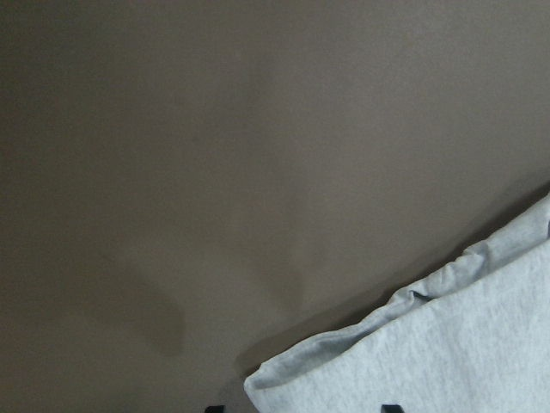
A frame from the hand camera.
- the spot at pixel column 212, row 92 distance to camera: 6.6 inches
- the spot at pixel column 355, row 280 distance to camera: 8.0 inches
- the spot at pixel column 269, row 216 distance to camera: 7.2 inches
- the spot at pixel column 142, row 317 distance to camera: 6.7 inches
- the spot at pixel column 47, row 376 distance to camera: 6.4 inches
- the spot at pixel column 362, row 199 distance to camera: 7.8 inches
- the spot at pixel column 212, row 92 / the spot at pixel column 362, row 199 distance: 3.4 inches
